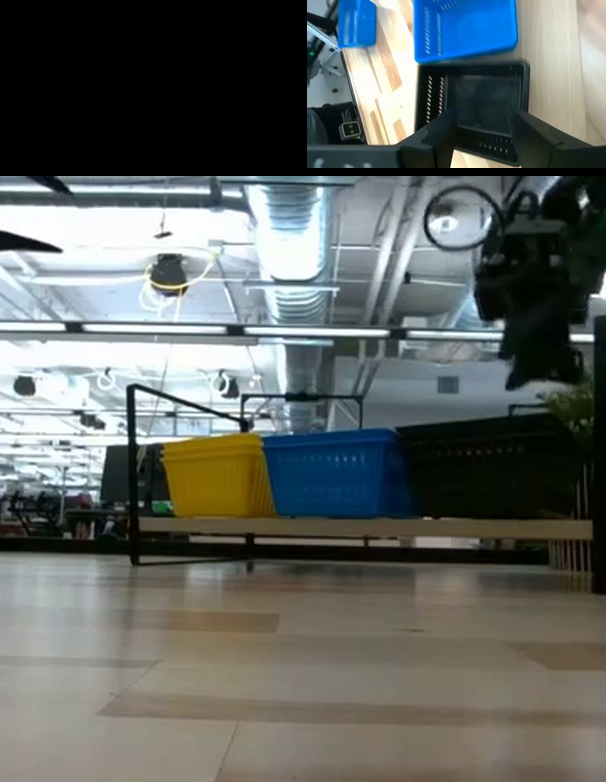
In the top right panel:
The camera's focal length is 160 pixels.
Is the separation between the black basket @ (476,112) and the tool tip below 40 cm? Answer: Yes
